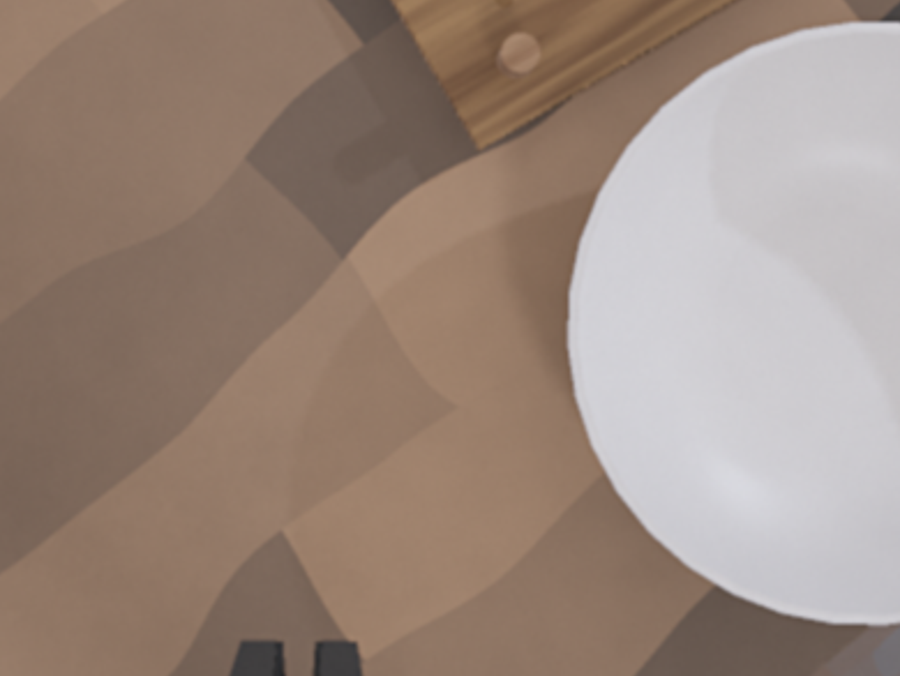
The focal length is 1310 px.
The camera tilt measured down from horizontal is 85 deg.
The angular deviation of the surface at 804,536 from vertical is 48 deg.
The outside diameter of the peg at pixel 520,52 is 0.013 m.
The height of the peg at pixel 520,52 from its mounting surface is 0.018 m.
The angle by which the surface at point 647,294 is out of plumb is 56 deg.
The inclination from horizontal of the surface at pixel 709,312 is 3 deg.
